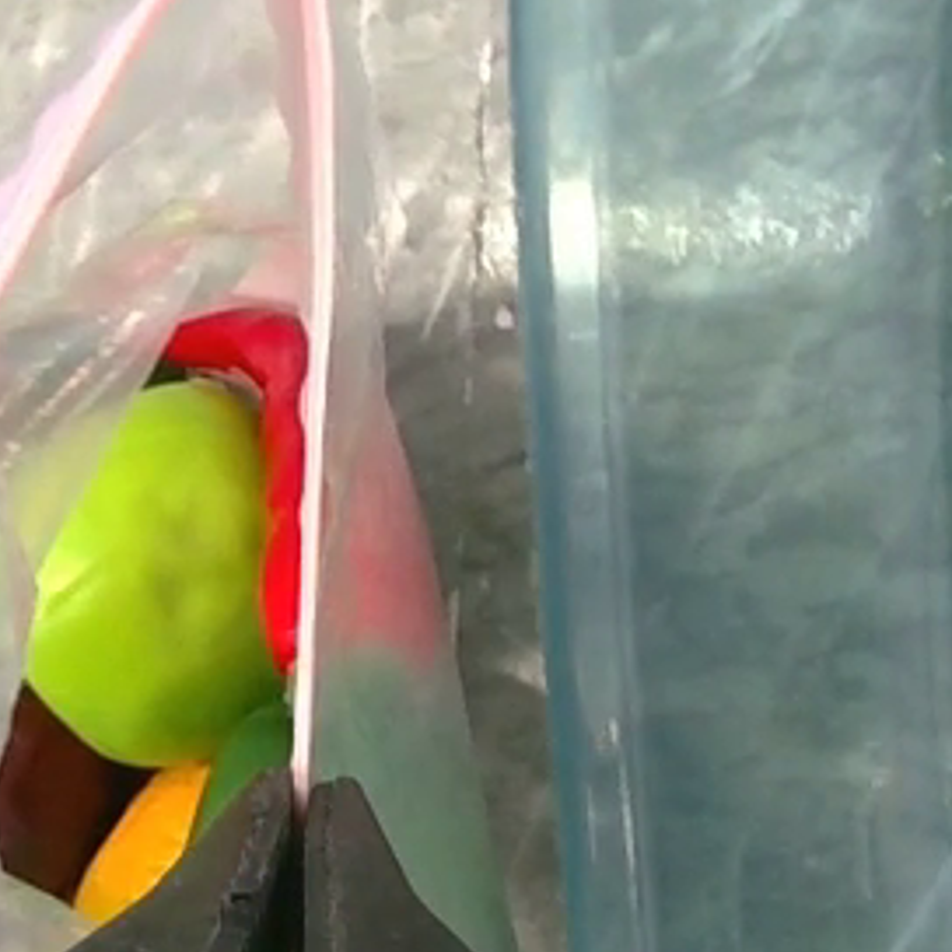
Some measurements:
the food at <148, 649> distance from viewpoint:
274 millimetres
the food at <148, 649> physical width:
45 millimetres
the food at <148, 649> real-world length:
76 millimetres
